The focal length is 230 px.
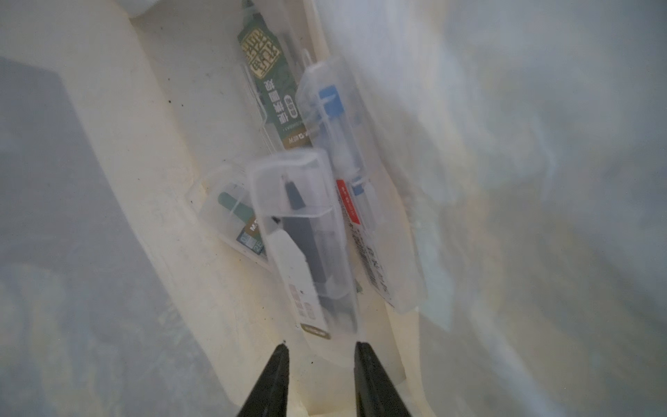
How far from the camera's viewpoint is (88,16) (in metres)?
0.121

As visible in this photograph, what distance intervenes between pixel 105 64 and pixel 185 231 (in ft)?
0.306

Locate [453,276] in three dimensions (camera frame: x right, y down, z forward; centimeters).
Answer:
(5.8, 2.3, 10.3)

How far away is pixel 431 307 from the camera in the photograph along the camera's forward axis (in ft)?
0.422

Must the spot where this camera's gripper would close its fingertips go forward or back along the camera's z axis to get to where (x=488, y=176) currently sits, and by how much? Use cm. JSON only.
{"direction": "back", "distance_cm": 3.3}

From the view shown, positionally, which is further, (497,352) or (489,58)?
(497,352)

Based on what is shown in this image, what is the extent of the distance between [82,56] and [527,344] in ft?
0.733

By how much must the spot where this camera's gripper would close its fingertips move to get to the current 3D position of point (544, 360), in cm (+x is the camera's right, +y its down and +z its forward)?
(7.1, -0.9, -2.0)

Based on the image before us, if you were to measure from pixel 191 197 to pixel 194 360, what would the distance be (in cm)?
9.5

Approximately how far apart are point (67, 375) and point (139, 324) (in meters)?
0.030

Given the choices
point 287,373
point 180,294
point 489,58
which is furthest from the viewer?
point 180,294

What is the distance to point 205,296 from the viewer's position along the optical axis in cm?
15.2

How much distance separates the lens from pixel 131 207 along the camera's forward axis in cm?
12.4

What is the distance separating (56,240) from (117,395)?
0.214 ft

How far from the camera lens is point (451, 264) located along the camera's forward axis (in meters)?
0.101

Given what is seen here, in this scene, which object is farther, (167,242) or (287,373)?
(167,242)

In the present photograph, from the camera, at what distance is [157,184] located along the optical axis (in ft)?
0.462

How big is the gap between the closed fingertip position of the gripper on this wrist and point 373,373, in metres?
0.026

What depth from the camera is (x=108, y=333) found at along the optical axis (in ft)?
0.333

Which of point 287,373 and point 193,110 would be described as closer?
point 287,373

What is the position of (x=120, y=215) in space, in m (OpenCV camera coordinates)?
(-0.103, -0.003, 0.118)

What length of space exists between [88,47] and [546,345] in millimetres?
227

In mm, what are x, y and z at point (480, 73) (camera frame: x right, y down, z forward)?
(33, -29, 49)

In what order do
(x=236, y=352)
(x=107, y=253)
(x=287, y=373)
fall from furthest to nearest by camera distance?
(x=236, y=352) > (x=107, y=253) > (x=287, y=373)

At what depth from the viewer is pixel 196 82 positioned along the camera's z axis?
0.161m

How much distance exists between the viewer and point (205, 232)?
165mm

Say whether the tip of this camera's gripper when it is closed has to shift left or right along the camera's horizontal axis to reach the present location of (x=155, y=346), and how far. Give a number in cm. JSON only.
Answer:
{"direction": "left", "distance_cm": 8.6}
